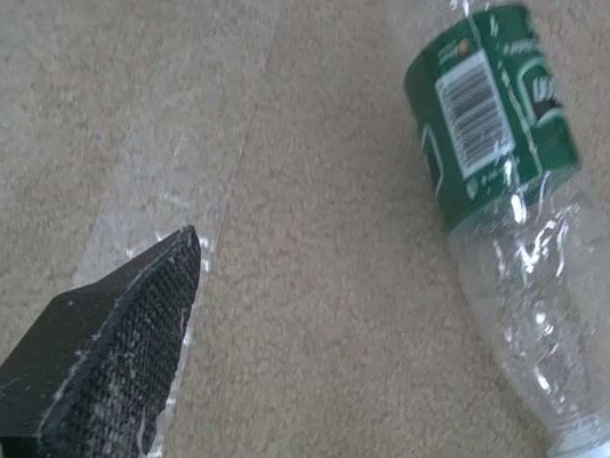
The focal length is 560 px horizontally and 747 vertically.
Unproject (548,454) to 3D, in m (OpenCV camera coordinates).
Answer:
(0.097, 0.067, 0.210)

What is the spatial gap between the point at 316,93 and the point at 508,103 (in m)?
0.102

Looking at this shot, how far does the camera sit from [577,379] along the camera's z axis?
198 mm

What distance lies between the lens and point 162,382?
0.344 ft

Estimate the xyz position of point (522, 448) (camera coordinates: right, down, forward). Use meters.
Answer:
(0.091, 0.069, 0.222)

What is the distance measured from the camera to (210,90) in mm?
267

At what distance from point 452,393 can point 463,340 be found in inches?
0.73

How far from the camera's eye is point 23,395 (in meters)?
0.081

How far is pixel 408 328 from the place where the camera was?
0.236 meters

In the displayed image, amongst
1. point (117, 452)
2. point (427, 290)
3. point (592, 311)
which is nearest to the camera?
point (117, 452)

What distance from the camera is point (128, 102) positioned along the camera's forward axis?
0.260m

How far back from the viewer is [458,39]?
0.686 ft

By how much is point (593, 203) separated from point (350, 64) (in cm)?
13.1

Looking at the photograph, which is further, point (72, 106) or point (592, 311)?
point (72, 106)

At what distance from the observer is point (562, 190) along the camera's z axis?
0.650 ft

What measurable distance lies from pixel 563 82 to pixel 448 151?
128 mm

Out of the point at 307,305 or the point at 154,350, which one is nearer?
the point at 154,350

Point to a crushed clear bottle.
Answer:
(506, 193)
